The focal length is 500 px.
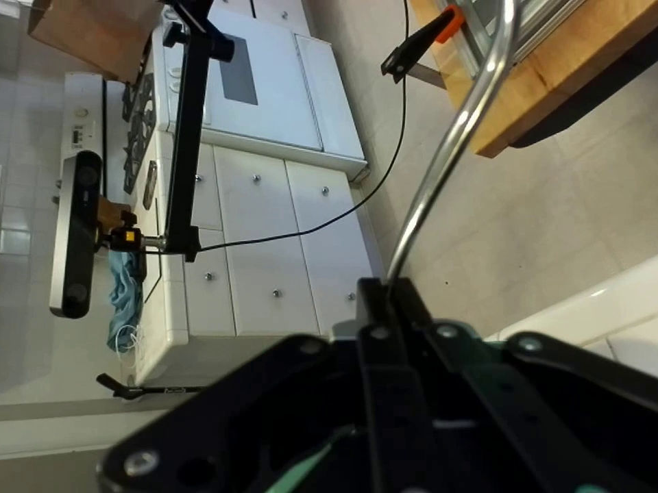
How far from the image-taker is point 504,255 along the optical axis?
5.450 feet

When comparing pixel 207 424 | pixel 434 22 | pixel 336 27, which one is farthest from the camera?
pixel 336 27

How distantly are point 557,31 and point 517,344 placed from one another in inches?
18.66

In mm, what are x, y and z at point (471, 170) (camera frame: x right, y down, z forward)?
(496, -267, 1790)

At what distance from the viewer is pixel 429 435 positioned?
0.085 meters

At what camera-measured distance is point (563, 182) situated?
59.25 inches

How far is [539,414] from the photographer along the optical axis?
0.301 ft

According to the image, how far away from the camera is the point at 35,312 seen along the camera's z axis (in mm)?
1825

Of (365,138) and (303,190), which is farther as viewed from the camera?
(365,138)

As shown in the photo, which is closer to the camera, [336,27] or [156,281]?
[156,281]

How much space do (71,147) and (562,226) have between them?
2017 millimetres

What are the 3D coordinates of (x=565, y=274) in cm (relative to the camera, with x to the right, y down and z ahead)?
(68.1, 8.1, 149.9)

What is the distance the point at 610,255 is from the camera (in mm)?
1396

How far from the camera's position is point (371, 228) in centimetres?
222.0

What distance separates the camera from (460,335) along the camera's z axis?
0.128m

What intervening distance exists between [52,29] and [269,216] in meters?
1.167

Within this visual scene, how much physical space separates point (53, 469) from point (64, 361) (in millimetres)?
375
